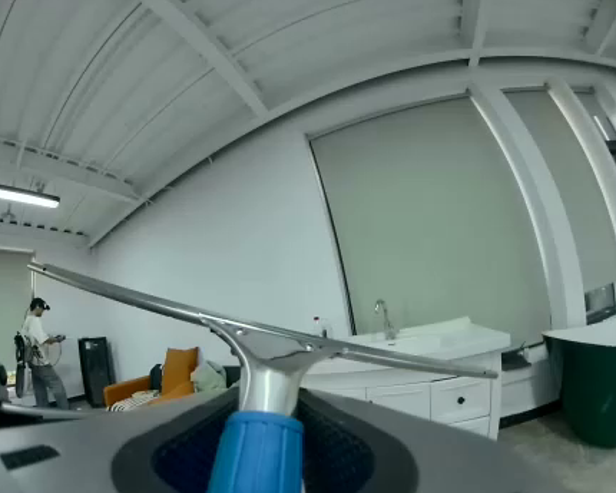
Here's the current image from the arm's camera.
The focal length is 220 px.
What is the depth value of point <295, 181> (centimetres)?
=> 181.1 cm, roughly.
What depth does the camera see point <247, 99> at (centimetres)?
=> 162.4 cm from the camera.
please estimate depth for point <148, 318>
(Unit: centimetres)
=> Its depth is about 206.2 cm.
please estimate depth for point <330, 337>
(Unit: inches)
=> It's 50.0 in away.
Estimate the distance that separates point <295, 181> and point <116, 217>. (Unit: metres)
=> That's roughly 2.734 m.
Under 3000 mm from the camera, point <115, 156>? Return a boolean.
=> True
